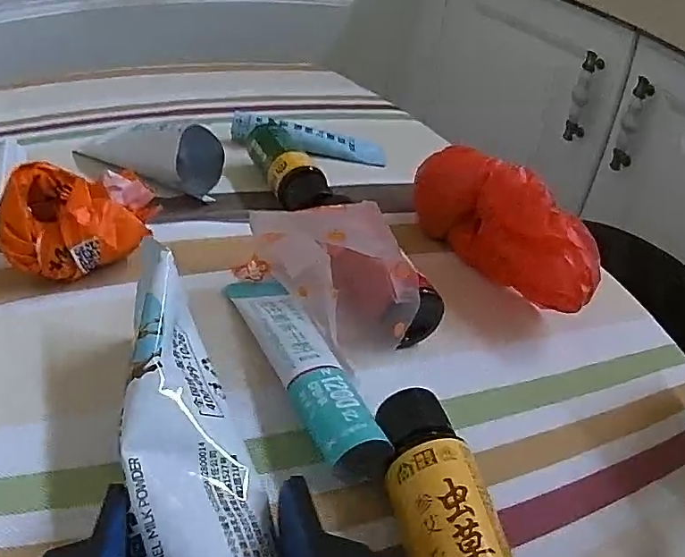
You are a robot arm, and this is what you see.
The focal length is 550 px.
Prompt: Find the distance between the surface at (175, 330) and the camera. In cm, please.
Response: 12.8 centimeters

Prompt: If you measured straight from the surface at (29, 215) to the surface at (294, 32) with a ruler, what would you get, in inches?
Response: 27.3 inches

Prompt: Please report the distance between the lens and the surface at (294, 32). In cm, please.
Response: 76.4 centimeters

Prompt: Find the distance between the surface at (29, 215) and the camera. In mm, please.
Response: 164 millimeters

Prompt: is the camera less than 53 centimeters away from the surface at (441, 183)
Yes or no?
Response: Yes

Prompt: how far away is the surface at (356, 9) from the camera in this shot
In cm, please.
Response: 78.6 centimeters

